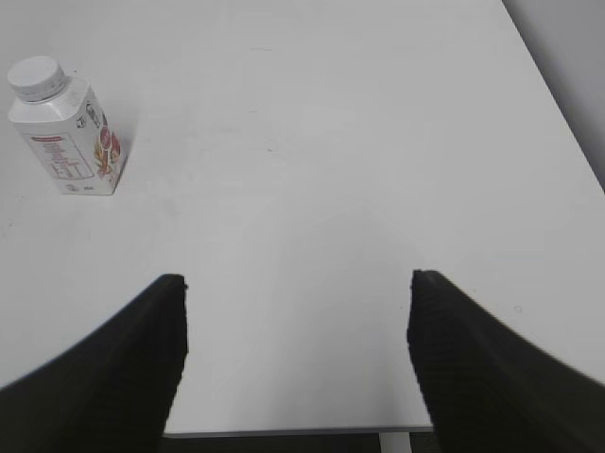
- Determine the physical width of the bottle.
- 6.7 centimetres
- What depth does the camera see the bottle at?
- 39.0 centimetres
